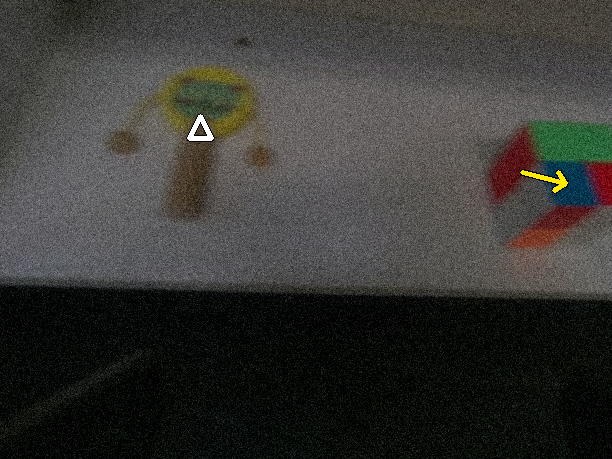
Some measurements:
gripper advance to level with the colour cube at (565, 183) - 109 mm.
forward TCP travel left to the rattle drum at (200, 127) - 150 mm.
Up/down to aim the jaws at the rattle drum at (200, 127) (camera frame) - Up.
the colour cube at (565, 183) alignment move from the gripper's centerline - Right 91 mm and up 3 mm.
